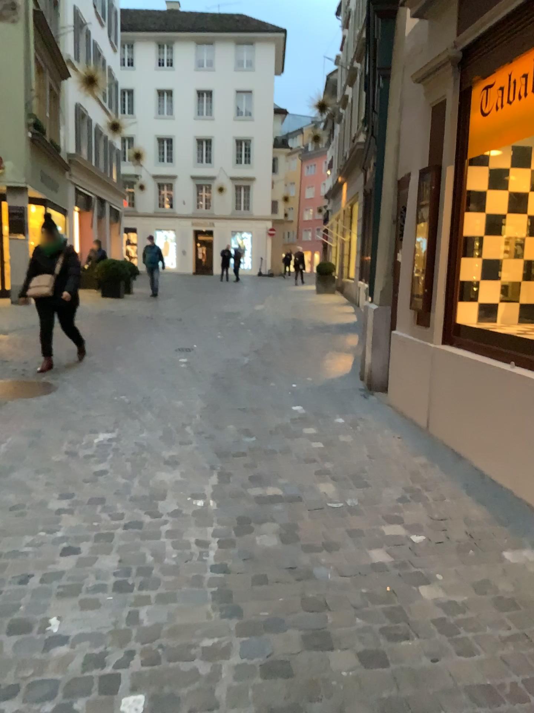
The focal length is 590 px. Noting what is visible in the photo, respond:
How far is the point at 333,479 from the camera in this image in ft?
10.6

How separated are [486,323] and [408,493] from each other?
1.56m

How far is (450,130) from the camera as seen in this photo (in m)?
3.91

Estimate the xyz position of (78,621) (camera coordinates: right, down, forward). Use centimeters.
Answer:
(-64, 93, 202)

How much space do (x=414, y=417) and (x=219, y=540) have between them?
7.01 ft

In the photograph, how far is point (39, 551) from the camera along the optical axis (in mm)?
2477

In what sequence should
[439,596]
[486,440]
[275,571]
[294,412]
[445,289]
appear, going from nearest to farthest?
[439,596], [275,571], [486,440], [445,289], [294,412]

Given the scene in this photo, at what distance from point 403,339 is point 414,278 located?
1.59 feet

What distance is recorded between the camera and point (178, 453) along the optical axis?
3596 mm

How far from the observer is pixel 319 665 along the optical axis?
1.82 m

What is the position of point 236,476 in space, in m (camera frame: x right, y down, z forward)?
(-0.16, 0.71, 3.27)

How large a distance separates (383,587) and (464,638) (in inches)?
13.8

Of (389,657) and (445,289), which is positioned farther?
(445,289)

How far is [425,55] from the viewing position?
163 inches

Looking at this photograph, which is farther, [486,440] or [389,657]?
[486,440]

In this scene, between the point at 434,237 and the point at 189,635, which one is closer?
the point at 189,635

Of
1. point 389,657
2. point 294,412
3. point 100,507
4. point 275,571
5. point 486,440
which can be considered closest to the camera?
point 389,657

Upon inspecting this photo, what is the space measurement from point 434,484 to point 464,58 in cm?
267

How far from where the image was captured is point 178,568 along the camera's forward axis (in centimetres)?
235

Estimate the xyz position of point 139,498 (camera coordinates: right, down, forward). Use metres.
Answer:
(-0.64, 0.76, 2.99)

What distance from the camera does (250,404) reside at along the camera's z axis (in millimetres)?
4609

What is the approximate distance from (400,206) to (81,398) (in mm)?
2995

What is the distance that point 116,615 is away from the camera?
6.73 feet
